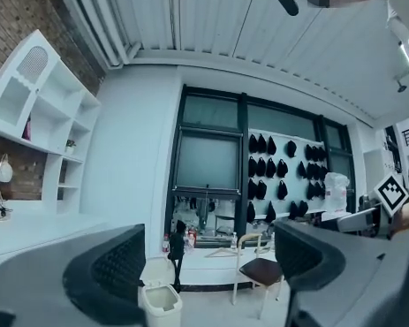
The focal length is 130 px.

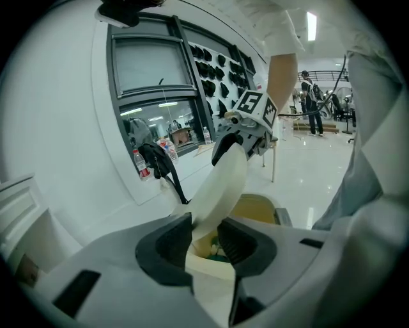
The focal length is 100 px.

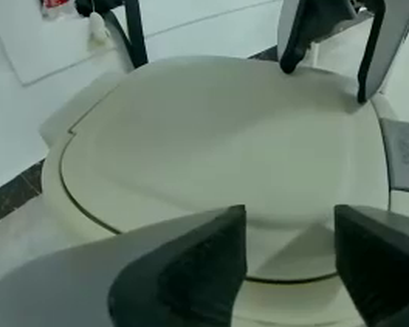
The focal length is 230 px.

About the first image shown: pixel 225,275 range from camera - 1.21 metres
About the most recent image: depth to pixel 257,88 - 0.16 metres
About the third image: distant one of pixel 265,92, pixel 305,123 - pixel 265,92
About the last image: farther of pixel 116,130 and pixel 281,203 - pixel 116,130
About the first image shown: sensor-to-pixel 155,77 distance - 1.59 metres
